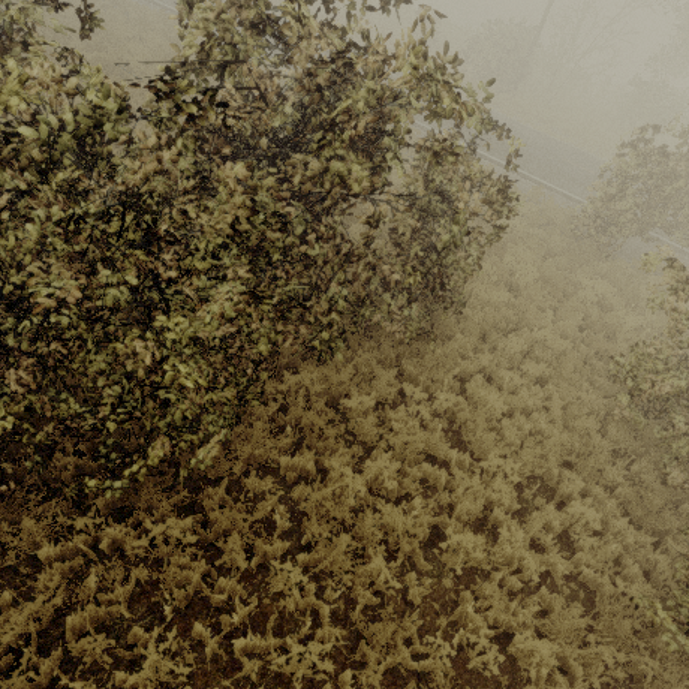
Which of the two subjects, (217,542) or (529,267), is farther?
(529,267)

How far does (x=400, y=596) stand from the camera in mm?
5536

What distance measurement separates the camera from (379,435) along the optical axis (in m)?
7.38

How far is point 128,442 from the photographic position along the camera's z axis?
6.18 metres

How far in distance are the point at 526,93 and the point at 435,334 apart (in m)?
27.7

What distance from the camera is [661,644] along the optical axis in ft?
17.8

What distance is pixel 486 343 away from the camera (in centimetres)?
968

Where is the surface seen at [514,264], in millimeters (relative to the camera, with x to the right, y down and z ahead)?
(4285, -1999, 11600)

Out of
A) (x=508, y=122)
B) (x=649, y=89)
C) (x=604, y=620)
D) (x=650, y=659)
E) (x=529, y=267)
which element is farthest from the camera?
(x=649, y=89)

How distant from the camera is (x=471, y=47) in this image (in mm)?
29214

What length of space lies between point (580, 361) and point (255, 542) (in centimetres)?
675

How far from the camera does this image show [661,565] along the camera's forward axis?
240 inches

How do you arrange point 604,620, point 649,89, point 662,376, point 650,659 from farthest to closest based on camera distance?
point 649,89 → point 662,376 → point 604,620 → point 650,659

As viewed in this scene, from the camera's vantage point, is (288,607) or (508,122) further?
(508,122)

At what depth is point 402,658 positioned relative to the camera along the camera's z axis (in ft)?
16.4

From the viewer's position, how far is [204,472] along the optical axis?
6.18 meters

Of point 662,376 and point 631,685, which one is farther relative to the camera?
point 662,376

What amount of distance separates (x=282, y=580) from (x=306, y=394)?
298cm

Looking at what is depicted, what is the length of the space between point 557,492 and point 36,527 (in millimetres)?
6502

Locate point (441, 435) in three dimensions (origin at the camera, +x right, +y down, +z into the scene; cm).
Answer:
(147, 136, 705)

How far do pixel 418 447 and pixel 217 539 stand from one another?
2.95 m

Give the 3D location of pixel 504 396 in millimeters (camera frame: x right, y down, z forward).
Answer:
(2787, 895, 8045)
